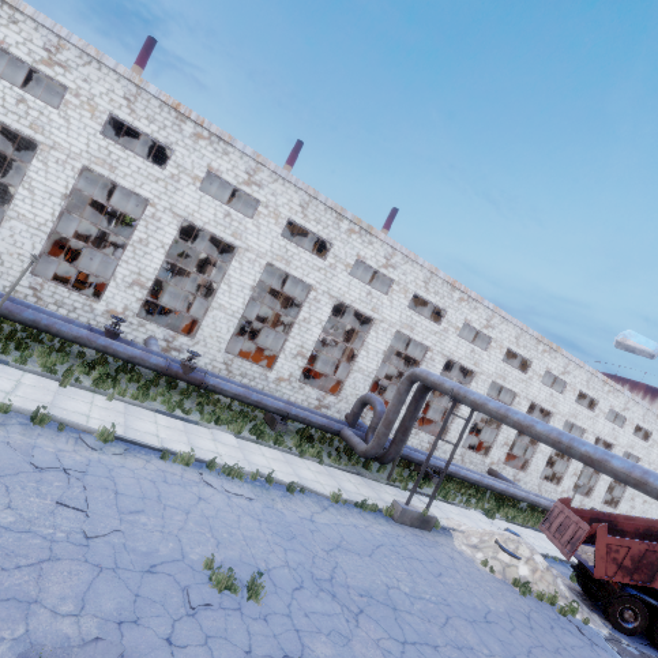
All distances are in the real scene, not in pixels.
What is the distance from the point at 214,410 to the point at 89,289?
10.9 meters

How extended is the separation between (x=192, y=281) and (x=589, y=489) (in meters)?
39.4

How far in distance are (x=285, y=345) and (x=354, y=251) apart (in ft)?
21.2

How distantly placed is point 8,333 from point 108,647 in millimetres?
12762

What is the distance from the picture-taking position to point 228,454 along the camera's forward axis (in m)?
14.4

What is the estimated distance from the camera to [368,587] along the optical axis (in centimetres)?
1047

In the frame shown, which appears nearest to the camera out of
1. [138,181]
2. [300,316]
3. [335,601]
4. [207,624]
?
[207,624]

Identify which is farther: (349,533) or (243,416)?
(243,416)

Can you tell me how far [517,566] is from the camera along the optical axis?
15.7 metres

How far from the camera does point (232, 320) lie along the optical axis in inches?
871

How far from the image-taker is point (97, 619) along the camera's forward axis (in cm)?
621

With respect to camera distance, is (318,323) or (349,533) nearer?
(349,533)

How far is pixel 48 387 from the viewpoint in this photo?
1283cm

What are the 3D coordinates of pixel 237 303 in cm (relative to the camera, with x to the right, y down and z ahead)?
(-463, -134, 2205)

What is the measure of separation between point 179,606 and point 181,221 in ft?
55.1

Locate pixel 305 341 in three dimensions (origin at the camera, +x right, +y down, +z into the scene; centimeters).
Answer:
(-128, 64, 2401)

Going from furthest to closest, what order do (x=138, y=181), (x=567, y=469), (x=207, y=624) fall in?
1. (x=567, y=469)
2. (x=138, y=181)
3. (x=207, y=624)

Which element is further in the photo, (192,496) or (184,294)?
(184,294)

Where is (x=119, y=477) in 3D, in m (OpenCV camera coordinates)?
(-4.78, 3.37, 9.97)

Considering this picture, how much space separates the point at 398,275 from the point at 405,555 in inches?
629

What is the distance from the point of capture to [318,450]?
1887 centimetres

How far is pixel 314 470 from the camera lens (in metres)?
16.9

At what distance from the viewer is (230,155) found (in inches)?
809
